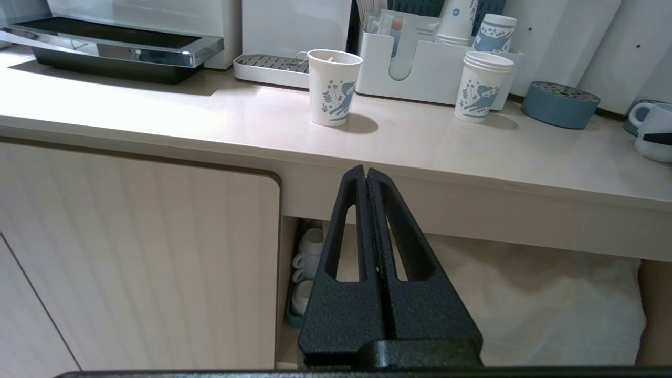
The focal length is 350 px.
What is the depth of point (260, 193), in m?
0.44
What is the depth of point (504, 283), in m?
0.70
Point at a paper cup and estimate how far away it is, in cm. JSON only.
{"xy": [334, 64], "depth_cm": 42.8}
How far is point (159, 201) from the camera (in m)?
0.45
